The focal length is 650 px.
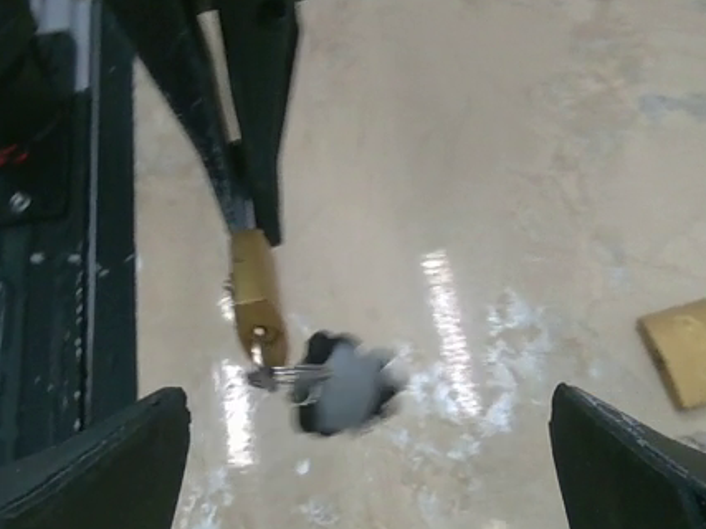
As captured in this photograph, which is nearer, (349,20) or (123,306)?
(123,306)

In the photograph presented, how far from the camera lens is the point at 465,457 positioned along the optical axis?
0.405m

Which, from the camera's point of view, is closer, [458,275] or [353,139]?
[458,275]

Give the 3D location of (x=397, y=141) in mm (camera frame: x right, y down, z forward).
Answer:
(36, -98, 530)

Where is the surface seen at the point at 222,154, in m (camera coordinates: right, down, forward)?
(-0.038, -0.032, 0.195)

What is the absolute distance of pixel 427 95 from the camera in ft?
1.806

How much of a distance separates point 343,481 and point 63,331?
0.763ft

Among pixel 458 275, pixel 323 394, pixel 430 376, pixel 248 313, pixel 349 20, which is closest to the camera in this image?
pixel 248 313

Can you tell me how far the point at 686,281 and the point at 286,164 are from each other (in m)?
0.312

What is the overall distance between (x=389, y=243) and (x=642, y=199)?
19.2 centimetres

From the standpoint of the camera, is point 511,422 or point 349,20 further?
point 349,20

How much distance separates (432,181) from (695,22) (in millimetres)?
277

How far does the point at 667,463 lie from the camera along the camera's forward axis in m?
0.092

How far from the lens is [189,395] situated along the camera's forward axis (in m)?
0.444

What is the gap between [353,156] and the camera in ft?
1.729

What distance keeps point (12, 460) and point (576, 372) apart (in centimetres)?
38.2

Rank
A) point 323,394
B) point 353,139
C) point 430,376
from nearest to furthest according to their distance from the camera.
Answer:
point 323,394 → point 430,376 → point 353,139

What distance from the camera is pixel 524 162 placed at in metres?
0.509

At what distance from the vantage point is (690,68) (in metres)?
0.538

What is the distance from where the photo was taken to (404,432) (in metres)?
0.417

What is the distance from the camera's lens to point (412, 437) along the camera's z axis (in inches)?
16.33

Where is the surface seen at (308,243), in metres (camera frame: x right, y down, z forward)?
(-0.033, -0.015, 0.493)

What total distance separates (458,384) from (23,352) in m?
0.309
